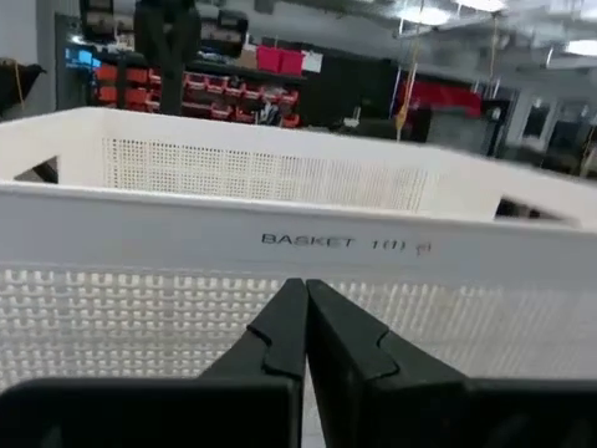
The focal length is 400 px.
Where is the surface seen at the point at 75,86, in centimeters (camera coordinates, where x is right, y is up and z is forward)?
(-255.7, 157.5, 435.0)

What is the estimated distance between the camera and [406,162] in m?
0.423

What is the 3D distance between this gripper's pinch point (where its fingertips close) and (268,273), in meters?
0.017

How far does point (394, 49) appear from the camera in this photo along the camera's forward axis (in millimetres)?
4397

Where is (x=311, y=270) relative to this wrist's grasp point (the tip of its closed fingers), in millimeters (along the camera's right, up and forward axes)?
(3, 4, 17)

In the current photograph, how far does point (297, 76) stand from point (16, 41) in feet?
12.924

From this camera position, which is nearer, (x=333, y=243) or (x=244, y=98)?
(x=333, y=243)

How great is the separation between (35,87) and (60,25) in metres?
0.751

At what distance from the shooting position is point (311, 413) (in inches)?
5.56

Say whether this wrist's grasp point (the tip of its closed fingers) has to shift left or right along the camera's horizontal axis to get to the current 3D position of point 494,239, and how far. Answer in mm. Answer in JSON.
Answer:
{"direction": "right", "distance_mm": 63}

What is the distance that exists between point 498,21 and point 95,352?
17.555 ft

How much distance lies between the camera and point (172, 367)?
0.129 metres

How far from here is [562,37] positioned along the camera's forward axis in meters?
4.581

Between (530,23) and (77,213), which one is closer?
(77,213)

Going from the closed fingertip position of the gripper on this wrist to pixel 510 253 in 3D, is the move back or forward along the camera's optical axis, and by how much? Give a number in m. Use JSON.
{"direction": "forward", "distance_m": 0.032}

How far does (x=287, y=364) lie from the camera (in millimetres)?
61

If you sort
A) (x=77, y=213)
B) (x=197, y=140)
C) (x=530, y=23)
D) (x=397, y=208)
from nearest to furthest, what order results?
(x=77, y=213)
(x=197, y=140)
(x=397, y=208)
(x=530, y=23)

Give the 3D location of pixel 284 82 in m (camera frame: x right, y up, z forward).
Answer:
(-0.080, 0.741, 2.103)

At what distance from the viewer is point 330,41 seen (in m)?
4.267

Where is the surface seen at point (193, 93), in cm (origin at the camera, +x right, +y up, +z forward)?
(-56.0, 68.9, 208.0)

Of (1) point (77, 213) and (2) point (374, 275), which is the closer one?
(1) point (77, 213)

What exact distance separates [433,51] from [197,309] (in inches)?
196.11

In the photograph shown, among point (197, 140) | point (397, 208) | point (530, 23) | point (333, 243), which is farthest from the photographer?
point (530, 23)

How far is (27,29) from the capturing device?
4.129 meters

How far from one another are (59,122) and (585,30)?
577.5cm

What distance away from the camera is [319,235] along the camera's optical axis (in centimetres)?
12.2

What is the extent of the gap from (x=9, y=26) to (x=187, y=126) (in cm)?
527.3
